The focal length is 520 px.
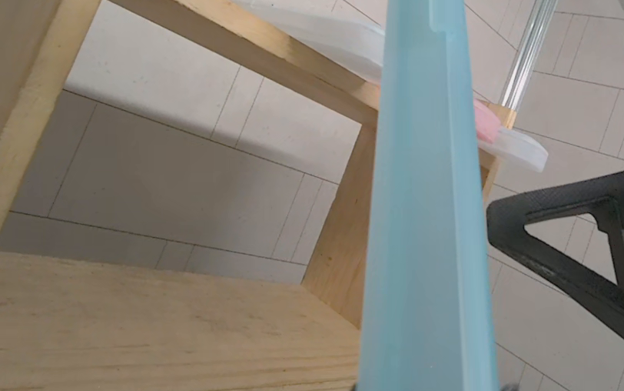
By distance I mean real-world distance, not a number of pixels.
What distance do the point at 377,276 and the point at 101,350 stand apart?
0.325m

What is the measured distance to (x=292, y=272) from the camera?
84.4 cm

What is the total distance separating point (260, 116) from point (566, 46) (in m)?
0.631

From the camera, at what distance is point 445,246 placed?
0.306 feet

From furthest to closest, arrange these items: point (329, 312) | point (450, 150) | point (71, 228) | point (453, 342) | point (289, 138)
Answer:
1. point (289, 138)
2. point (71, 228)
3. point (329, 312)
4. point (450, 150)
5. point (453, 342)

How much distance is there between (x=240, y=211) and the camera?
0.765m

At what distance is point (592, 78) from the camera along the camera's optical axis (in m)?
0.883

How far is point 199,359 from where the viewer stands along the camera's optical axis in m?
0.411

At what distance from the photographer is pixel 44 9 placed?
0.868 ft

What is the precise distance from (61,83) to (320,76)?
0.459 ft

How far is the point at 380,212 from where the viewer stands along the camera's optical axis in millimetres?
101

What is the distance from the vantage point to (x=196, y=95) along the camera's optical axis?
682mm

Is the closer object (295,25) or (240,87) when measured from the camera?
(295,25)

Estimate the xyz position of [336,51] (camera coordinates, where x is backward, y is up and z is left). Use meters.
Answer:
(-0.312, 0.082, -0.015)

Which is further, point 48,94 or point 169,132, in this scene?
point 169,132

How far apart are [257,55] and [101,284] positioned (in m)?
0.232

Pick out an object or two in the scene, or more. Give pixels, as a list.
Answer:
- light blue pencil case (425, 228)

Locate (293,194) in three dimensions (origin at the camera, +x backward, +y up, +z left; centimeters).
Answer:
(-80.1, 0.5, 2.0)
